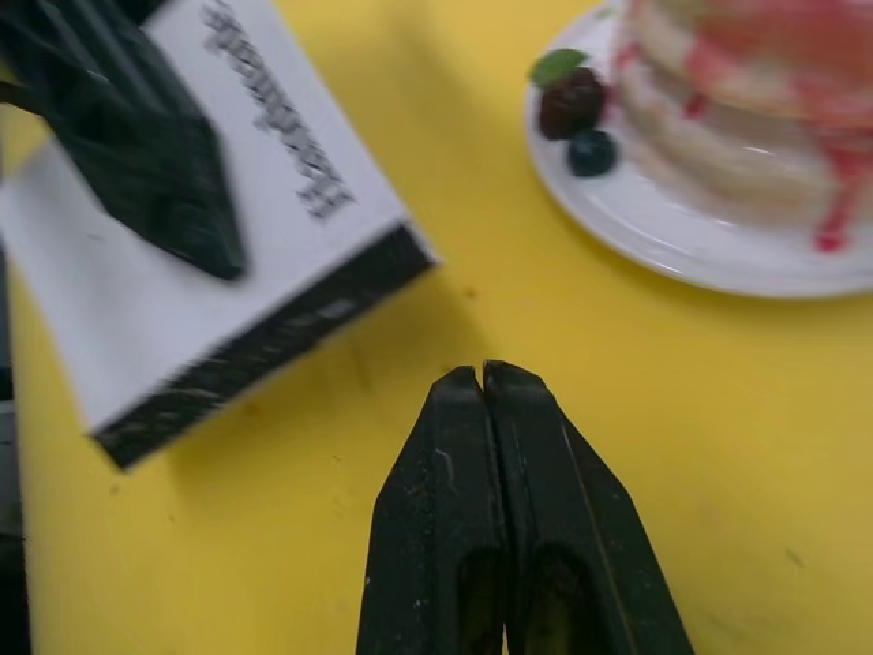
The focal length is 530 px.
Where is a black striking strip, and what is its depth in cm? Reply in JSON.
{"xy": [396, 259], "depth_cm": 10.4}
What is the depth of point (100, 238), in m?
0.113
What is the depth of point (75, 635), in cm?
11.6
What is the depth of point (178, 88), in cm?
10.7
